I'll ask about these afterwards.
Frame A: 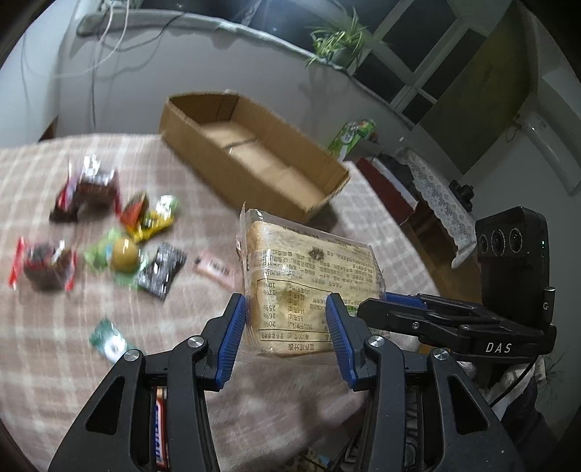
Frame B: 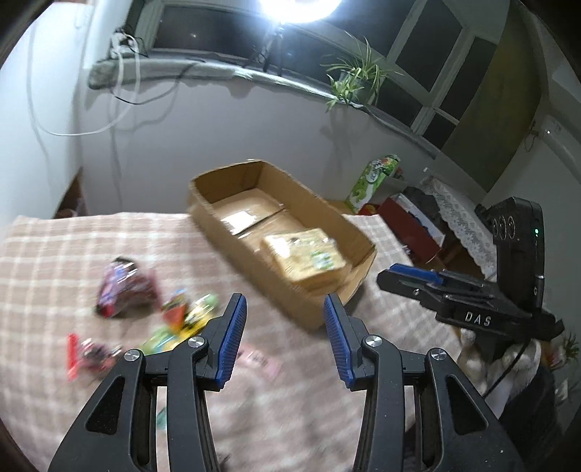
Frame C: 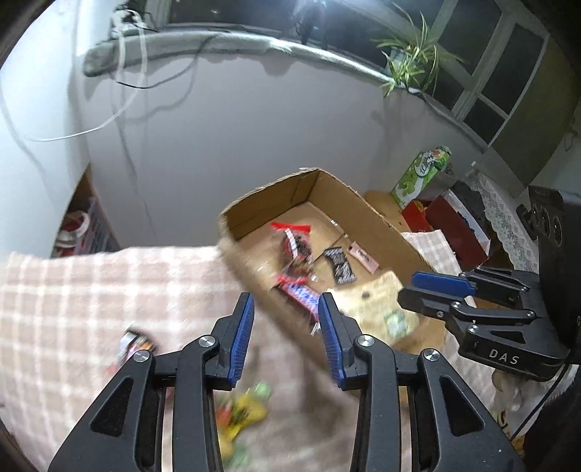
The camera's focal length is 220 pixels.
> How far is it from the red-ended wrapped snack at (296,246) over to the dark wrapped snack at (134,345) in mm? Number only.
187
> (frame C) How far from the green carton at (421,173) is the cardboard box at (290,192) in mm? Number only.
697
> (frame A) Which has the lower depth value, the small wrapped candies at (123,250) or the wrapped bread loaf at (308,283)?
wrapped bread loaf
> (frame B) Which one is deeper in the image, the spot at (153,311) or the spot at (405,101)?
spot at (405,101)
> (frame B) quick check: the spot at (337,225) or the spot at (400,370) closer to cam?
spot at (400,370)
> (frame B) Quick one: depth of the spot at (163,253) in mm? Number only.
259
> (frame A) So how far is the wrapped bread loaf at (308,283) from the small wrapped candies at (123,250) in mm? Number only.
147
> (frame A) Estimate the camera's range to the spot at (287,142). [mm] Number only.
345
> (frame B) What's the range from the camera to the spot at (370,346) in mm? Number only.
71
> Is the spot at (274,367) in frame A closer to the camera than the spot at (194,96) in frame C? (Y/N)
Y
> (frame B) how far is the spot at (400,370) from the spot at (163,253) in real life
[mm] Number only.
283
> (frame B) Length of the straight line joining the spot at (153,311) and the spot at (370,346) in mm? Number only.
227
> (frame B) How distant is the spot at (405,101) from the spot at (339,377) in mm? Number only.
2073
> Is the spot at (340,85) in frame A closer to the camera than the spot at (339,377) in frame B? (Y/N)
N
